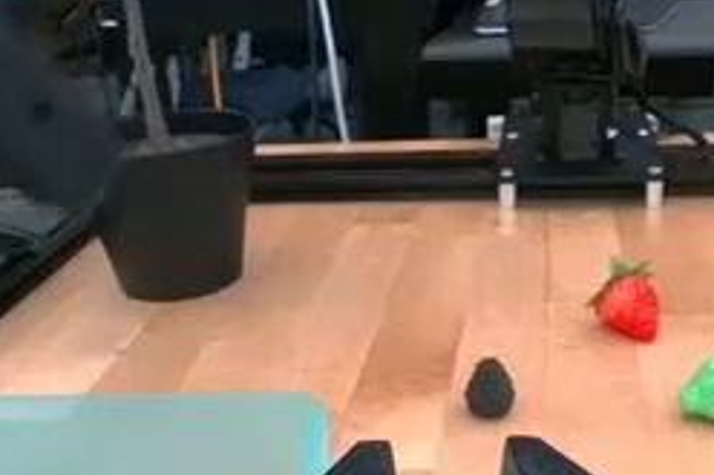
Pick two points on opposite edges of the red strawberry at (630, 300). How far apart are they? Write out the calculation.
Physical span ~ 4.1 cm
Edge pixels: (618, 332), (644, 265)
Span in the image = sqrt((644 - 618)**2 + (332 - 265)**2) = 72 px
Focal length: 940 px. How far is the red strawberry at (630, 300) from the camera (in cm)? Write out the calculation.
Distance from the camera = focal length * physical span / span in the image = 940 * 4.1 / 72 = 53.5 cm
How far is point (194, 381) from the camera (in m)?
0.494
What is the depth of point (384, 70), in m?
1.066
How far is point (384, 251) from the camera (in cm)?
64.6
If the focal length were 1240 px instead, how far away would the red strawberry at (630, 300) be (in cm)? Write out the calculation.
Distance from the camera = focal length * physical span / span in the image = 1240 * 4.1 / 72 = 70.6 cm
